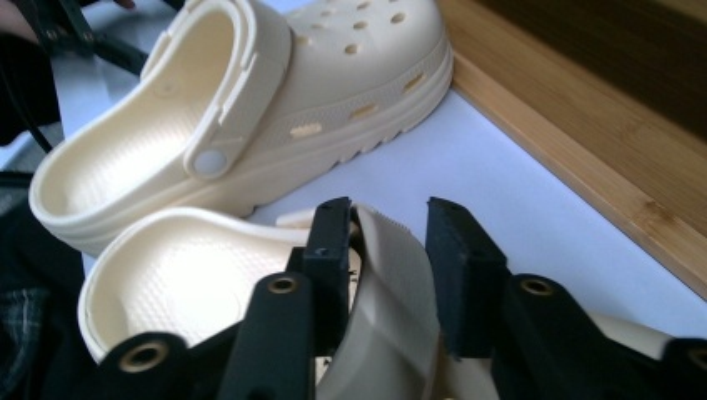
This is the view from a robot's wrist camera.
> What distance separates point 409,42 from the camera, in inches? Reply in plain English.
The distance from the camera to point 409,42 is 8.0 inches.
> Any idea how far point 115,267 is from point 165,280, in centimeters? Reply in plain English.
The vector from point 115,267 to point 165,280 has a length of 2.3 centimeters.
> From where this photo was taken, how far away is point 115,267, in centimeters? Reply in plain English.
The camera is separated from point 115,267 by 17.1 centimeters.
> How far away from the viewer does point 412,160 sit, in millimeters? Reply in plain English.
The distance between the lens and point 412,160 is 229 millimeters.
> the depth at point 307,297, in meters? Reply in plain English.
The distance from the camera to point 307,297 is 0.066 meters.
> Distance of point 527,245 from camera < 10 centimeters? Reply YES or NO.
NO
